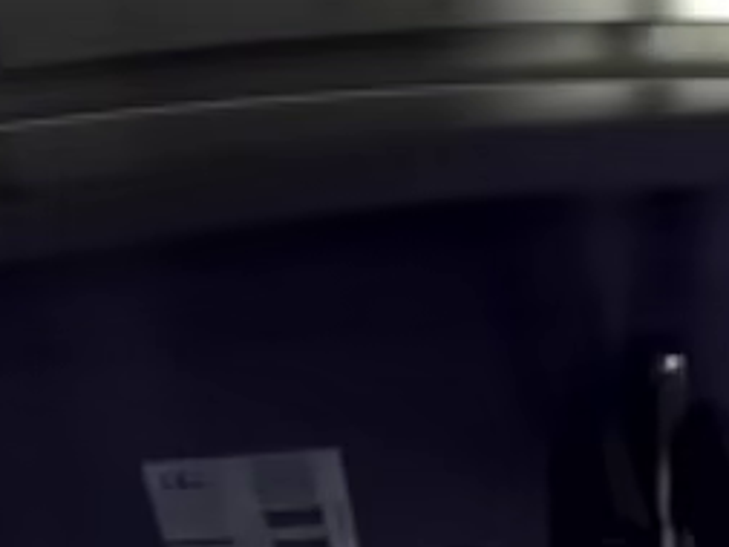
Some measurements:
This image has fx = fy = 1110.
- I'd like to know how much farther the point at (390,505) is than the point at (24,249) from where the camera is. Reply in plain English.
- Looks like 2.9cm.
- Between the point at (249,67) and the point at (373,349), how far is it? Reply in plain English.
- My estimate is 4.9cm.
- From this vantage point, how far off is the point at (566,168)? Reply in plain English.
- Depth: 15.5cm.
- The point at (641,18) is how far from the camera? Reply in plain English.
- Close to 15.8cm.
